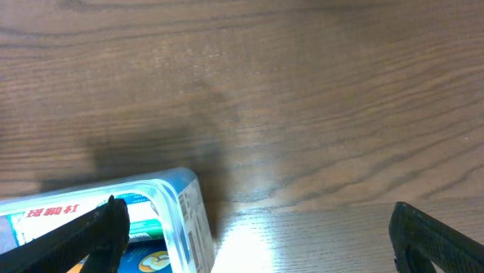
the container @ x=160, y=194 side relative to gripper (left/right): left
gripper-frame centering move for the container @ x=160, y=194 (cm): left 6.9 / down 5.0
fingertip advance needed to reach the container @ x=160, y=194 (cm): 7.6
